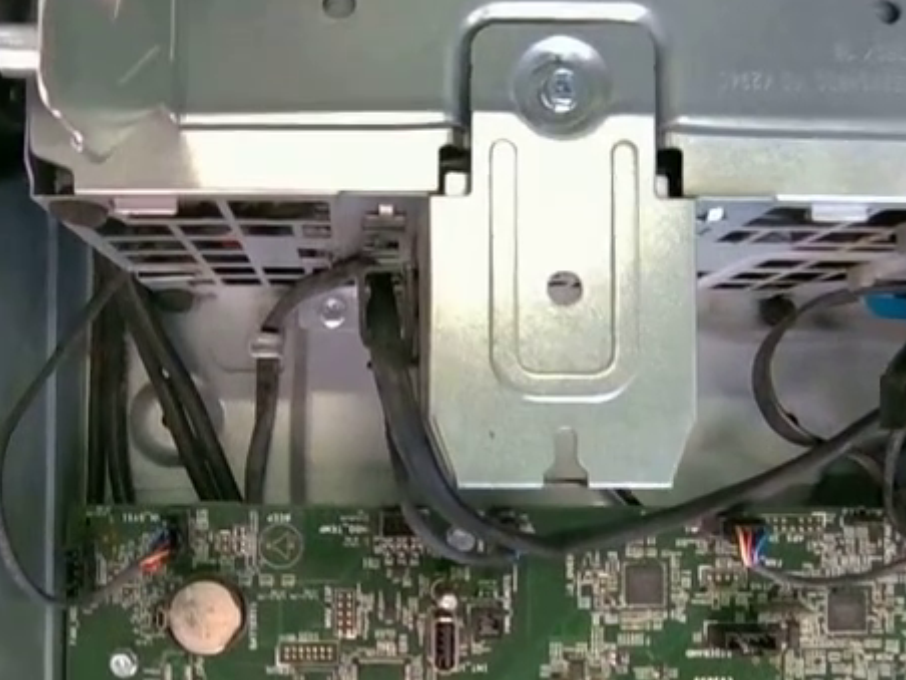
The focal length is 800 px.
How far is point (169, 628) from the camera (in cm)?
21.6
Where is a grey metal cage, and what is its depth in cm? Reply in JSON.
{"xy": [564, 253], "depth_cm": 14.2}
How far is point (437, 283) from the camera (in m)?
0.142
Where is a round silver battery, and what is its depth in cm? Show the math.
Position in the image: (205, 612)
Edges: (177, 643), (234, 586)
Span in pixels = √((234 - 177)² + (643 - 586)²) = 81 px
Physical span ≈ 2.2 cm
Depth = focal length × physical span / span in pixels = 800 × 2.2 / 81 = 21.7 cm
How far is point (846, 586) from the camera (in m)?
0.223
